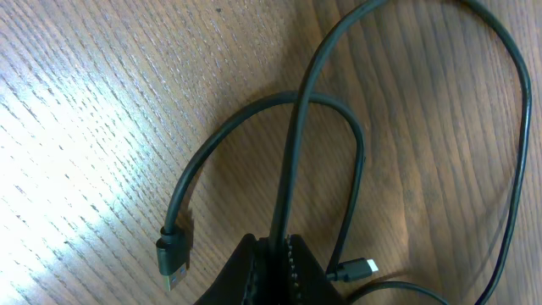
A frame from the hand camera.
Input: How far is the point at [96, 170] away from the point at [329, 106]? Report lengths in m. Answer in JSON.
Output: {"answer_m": 0.115}
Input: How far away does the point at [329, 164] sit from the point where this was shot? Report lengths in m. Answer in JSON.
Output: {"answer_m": 0.155}
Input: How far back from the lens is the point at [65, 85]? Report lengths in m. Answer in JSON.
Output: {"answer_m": 0.111}
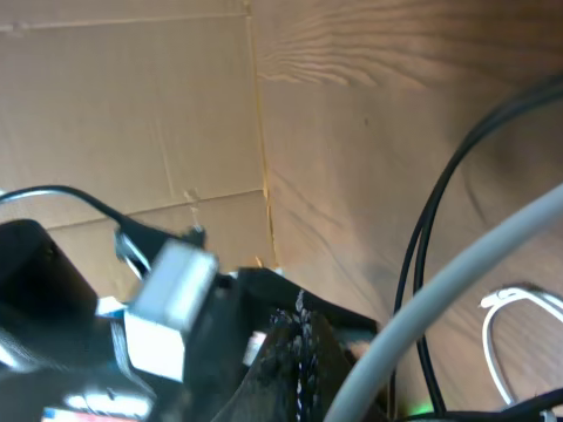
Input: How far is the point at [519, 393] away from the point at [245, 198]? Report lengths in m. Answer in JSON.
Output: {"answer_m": 0.723}
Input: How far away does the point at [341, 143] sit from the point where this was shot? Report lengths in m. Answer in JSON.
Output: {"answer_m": 0.458}
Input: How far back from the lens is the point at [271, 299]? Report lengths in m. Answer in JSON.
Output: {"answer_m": 0.215}
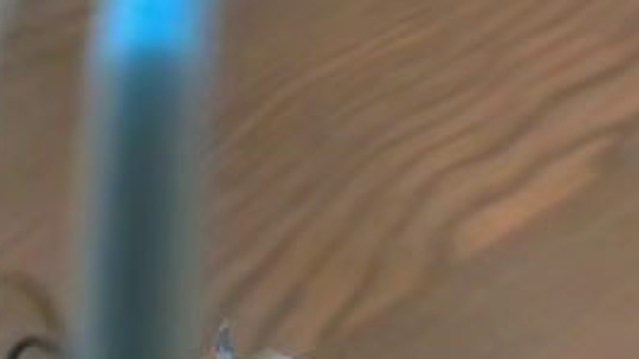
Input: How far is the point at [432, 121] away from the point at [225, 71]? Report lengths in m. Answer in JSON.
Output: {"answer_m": 0.114}
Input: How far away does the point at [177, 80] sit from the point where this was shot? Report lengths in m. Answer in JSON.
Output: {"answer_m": 0.399}
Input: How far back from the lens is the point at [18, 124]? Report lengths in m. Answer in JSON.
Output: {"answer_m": 0.370}
